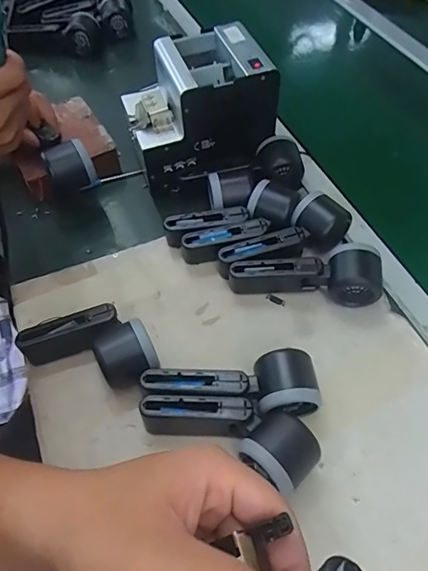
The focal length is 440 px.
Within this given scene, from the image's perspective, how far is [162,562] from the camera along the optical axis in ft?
0.593

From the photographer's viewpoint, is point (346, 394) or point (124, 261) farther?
point (124, 261)

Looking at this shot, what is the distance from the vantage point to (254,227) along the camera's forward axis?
0.524 metres

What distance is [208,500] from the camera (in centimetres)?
21.3

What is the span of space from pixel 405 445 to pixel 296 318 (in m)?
0.167

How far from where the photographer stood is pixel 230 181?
0.555m

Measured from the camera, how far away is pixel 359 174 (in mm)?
983

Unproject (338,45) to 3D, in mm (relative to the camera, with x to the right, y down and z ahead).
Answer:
(399, -773, 1414)

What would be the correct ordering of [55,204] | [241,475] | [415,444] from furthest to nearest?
[55,204] > [415,444] > [241,475]

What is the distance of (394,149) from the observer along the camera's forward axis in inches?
35.76

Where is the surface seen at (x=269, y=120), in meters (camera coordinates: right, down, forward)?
(0.072, -0.215, 0.572)

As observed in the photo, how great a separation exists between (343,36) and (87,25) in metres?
0.934

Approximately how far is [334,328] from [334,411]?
9.3 centimetres

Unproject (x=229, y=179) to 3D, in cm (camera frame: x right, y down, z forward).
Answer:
(1.9, -13.4, 55.5)

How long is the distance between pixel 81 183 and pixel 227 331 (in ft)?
0.935

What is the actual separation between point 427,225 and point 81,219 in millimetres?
673

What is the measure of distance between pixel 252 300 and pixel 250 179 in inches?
6.21

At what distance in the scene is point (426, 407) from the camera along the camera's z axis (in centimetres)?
43.0

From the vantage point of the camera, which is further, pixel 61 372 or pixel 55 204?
pixel 55 204

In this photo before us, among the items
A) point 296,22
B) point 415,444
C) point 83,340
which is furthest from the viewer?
point 296,22

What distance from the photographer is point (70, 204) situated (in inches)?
23.98

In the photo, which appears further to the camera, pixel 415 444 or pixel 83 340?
pixel 83 340

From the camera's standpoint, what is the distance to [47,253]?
22.67 inches
